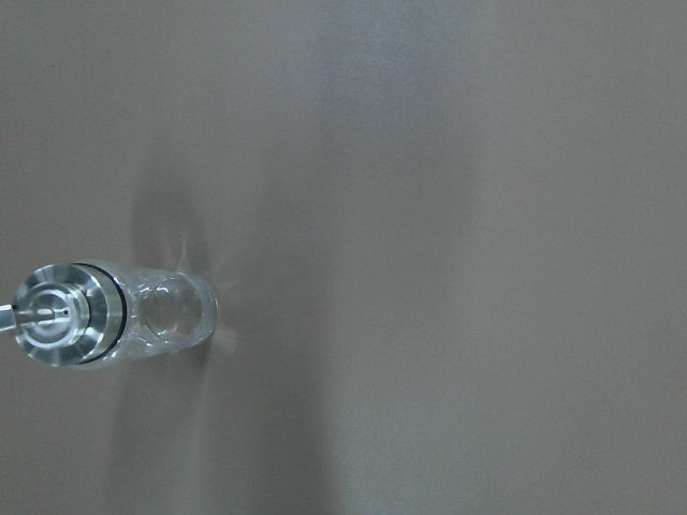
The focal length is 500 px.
Camera distance of point (506, 349)?
Answer:
0.404 metres.
Camera distance of point (415, 132)?
Answer:
0.418 metres.
Camera distance of point (542, 144)?
Answer:
0.415 metres.
Camera distance of point (63, 320)?
Answer:
0.239 metres.
Camera distance of point (251, 450)?
Answer:
0.402 metres.
Camera distance of point (115, 473)?
Answer:
0.403 metres.
